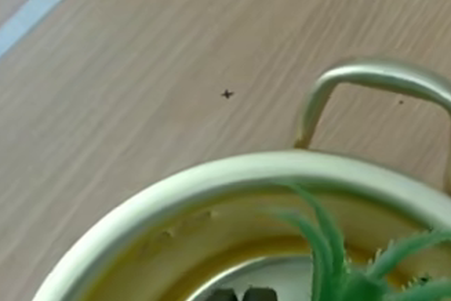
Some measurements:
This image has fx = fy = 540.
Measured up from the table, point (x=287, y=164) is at 7.3 cm.
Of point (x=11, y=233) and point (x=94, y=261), point (x=11, y=233) is lower.
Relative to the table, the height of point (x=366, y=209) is 6.0 cm.
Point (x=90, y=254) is 7.3 cm above the table.
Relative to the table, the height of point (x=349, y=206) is 6.0 cm.
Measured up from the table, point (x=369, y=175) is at 7.4 cm.
